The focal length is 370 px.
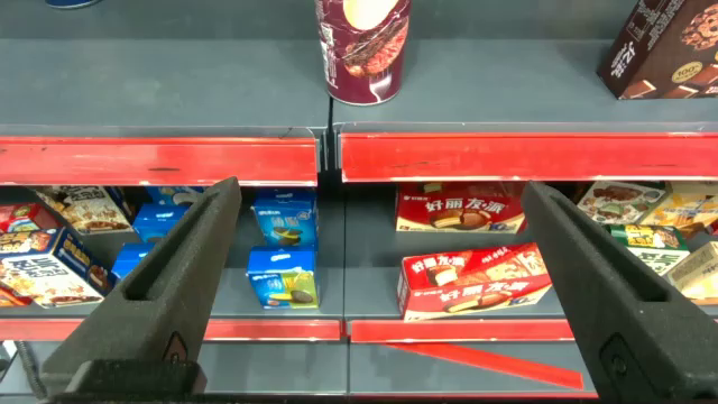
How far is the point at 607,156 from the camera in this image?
1.005ft

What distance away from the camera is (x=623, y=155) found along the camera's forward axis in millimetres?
310
